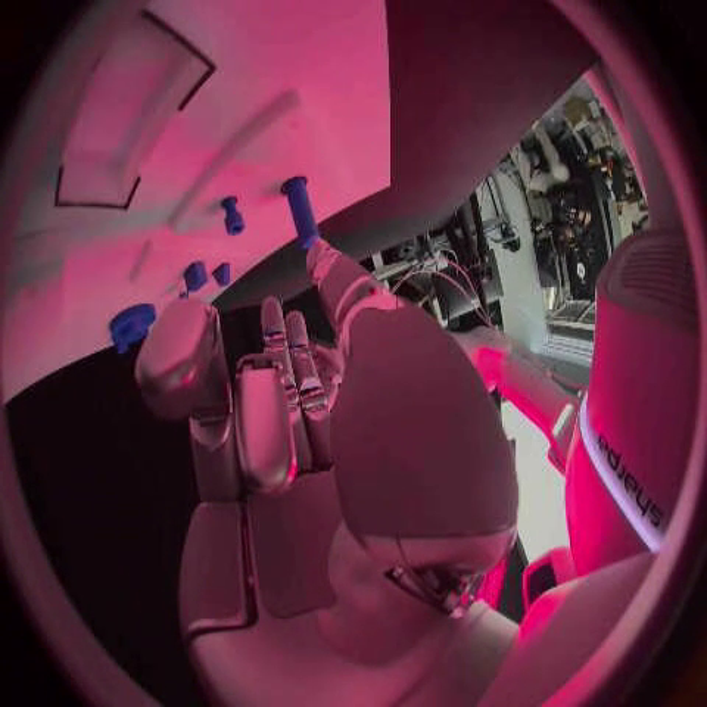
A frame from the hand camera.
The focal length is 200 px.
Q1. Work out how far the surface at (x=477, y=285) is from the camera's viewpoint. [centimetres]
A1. About 51.1 centimetres.

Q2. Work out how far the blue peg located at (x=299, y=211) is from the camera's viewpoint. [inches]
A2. About 5.0 inches.

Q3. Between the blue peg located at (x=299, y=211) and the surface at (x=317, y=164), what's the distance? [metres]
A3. About 0.036 metres.

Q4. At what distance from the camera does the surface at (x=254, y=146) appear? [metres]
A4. About 0.083 metres.

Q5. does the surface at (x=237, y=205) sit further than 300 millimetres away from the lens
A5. No.

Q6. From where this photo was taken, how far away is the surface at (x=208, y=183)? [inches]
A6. About 3.4 inches.

